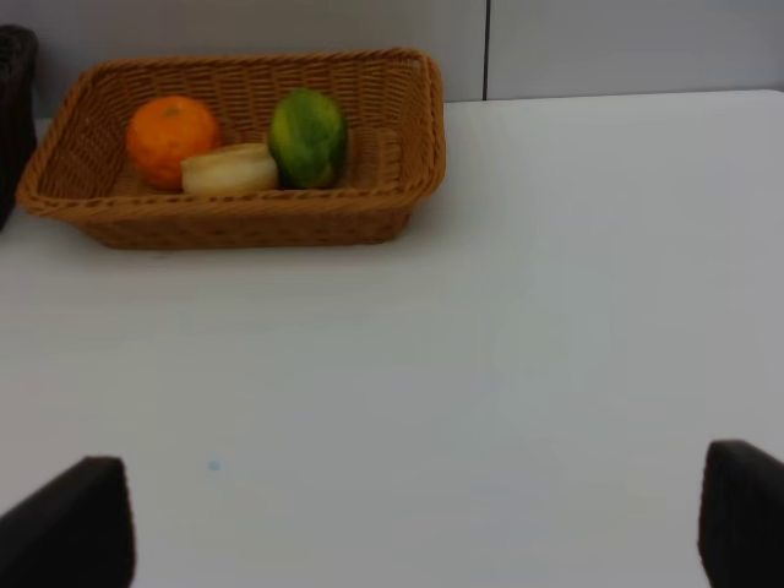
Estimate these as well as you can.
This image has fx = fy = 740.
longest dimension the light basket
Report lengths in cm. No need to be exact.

30cm

